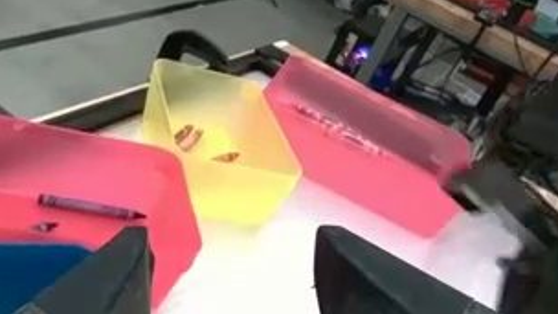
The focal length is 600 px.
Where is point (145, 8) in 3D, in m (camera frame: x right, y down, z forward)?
(-0.674, -0.750, 2.925)

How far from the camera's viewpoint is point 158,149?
1.581 feet

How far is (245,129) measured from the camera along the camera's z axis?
2.196 feet

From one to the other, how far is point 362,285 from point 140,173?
0.421 m

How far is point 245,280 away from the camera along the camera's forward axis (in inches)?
19.99

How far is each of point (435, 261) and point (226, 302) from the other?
27.8 centimetres

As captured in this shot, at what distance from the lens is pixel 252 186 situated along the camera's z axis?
54.2 cm

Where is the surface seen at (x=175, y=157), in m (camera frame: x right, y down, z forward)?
(-0.086, 0.000, 0.483)

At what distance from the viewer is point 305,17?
366.9cm

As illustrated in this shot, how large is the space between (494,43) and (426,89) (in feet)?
3.381

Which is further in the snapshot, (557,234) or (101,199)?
(101,199)

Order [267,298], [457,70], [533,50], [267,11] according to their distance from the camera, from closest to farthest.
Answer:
[267,298] < [533,50] < [457,70] < [267,11]

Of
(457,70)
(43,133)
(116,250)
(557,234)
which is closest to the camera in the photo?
(116,250)

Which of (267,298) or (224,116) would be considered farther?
(224,116)

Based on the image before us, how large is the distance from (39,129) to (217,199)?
174 millimetres

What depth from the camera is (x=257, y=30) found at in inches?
123.22

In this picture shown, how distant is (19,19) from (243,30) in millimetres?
1149

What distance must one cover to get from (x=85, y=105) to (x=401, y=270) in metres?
0.541

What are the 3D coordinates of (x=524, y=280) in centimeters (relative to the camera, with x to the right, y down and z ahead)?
(15.2, 7.8, 40.6)

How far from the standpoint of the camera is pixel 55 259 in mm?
352

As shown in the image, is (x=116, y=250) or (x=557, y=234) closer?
(x=116, y=250)

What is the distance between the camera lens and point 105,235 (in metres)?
0.470

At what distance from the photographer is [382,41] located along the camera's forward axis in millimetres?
2092
